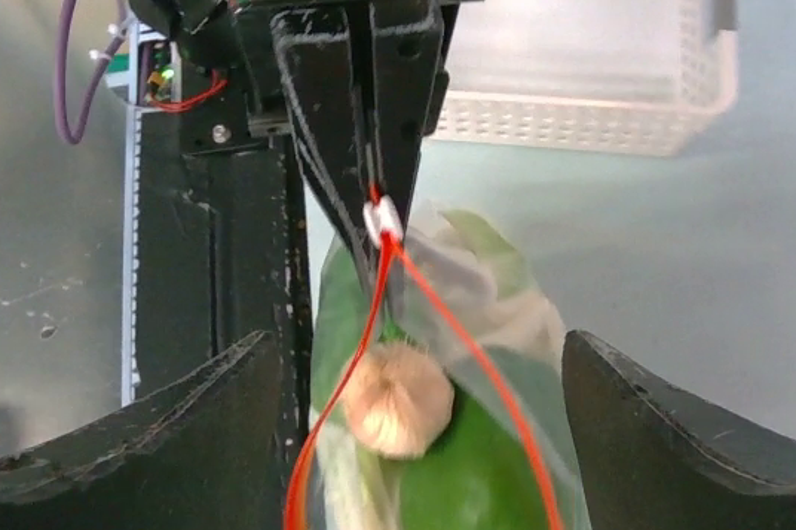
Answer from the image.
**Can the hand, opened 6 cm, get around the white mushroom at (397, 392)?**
yes

